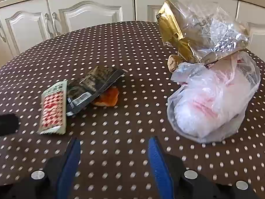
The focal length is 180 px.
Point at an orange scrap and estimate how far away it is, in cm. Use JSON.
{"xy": [108, 99], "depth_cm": 20.5}
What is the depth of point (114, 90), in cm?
21.2
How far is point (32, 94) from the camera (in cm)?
23.3
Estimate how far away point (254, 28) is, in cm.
51.3
